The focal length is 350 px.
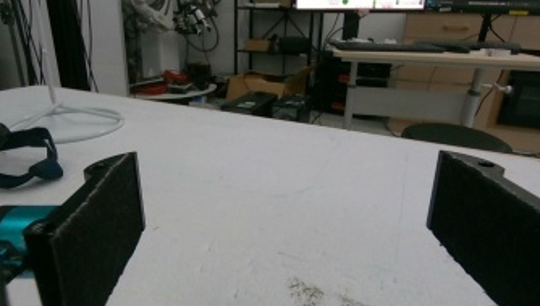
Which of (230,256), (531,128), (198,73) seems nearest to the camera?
(230,256)

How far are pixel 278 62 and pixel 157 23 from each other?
112.0 centimetres

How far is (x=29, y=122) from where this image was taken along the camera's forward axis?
42.7cm

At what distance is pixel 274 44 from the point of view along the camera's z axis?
3.10 metres

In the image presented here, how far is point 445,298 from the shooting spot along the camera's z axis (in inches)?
7.30

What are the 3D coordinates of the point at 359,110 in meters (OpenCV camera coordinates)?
(0.477, -0.225, 1.918)

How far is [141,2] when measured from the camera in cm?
259.6

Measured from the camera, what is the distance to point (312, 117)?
2867 mm

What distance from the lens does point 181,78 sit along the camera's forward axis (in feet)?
9.59

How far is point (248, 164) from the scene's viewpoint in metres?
0.34

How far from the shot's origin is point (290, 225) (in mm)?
241

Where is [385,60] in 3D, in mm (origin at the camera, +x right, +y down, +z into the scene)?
(442, -355, 1382)

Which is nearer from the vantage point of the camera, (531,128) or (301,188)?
(301,188)

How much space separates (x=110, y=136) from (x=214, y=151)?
128 millimetres

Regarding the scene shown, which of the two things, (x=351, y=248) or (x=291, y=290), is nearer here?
(x=291, y=290)

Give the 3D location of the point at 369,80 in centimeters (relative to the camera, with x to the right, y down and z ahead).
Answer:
(74.4, -54.8, 269.8)

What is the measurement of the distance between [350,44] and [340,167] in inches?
52.14

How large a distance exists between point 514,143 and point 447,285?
2.55 m

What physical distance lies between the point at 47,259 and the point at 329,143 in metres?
0.36

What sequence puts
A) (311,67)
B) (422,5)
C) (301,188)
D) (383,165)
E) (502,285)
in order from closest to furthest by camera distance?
(502,285) < (301,188) < (383,165) < (422,5) < (311,67)

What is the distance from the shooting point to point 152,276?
18.8 cm

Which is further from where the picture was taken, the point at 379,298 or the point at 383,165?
the point at 383,165

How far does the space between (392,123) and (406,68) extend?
45.4cm
